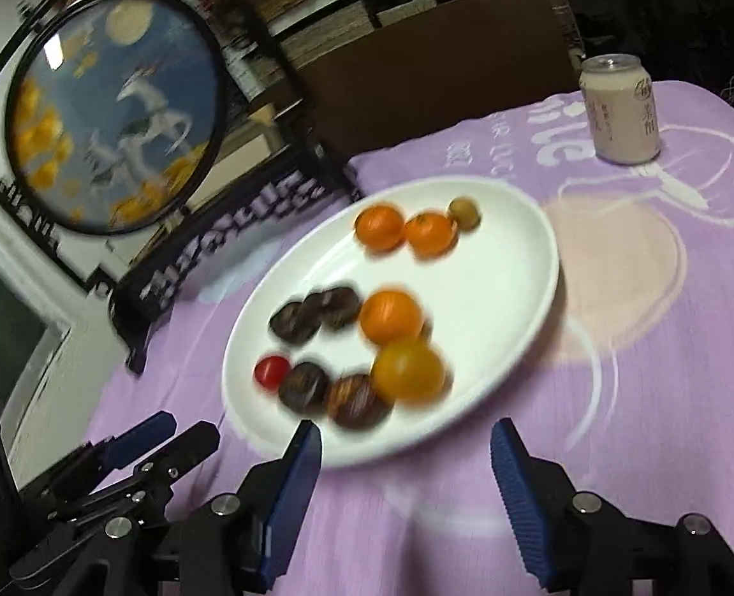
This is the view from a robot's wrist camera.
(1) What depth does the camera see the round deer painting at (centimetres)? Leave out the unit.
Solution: 34.3
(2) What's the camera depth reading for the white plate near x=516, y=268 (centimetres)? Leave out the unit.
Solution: 24.0
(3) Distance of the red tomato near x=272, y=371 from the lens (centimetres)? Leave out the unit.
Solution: 26.3
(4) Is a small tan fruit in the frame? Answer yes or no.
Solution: yes
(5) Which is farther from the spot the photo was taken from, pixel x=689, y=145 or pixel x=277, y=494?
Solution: pixel x=689, y=145
